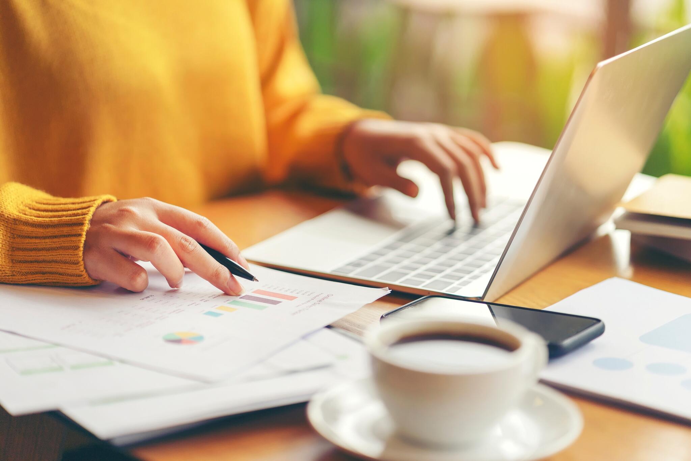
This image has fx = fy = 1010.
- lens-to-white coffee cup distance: 47 centimetres
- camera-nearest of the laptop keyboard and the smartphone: the smartphone
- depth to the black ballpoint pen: 69 centimetres
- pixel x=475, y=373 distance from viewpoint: 47 centimetres
